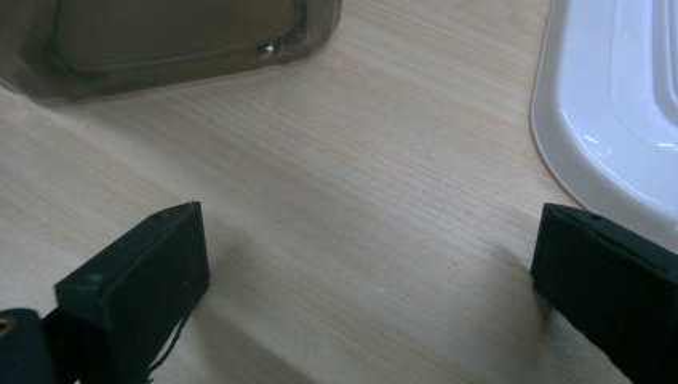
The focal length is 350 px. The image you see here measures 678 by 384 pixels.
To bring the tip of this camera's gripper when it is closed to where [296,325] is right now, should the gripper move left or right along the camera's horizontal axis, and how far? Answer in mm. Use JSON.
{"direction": "left", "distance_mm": 20}

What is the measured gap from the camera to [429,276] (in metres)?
0.098

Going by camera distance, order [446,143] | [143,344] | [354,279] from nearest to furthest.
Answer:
[143,344], [354,279], [446,143]

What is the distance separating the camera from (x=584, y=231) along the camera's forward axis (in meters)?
0.071

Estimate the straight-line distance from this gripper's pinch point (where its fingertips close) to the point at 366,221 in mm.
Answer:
7

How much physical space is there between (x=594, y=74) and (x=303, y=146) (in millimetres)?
100

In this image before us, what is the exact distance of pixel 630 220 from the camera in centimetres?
10.0

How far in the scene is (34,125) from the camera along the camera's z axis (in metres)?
0.121

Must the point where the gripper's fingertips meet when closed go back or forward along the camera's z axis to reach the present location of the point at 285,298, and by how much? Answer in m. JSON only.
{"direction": "back", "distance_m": 0.017}

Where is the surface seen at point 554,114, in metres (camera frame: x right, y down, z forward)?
(0.069, -0.025, 0.109)

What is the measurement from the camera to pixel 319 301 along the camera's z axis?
0.095 metres

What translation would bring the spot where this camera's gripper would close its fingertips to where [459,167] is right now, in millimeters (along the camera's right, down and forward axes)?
(31, -17, 2)

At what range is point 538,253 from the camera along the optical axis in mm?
84

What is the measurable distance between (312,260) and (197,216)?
0.116ft

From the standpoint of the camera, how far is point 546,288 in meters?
0.083

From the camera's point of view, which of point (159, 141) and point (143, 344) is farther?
point (159, 141)

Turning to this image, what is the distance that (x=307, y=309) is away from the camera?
0.094 metres

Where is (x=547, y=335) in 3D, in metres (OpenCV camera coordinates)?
(0.055, 0.037, 0.091)

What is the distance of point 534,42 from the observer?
0.462 ft

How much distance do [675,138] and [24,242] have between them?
20.2 cm

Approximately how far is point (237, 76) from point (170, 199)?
0.178ft

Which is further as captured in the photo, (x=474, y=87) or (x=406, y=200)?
(x=474, y=87)

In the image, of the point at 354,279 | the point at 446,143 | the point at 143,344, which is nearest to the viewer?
the point at 143,344

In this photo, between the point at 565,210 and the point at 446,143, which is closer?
the point at 565,210

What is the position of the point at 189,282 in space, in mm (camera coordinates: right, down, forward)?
(-32, 19, 75)

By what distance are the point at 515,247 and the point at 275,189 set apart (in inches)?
2.93

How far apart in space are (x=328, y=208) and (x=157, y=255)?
53 mm
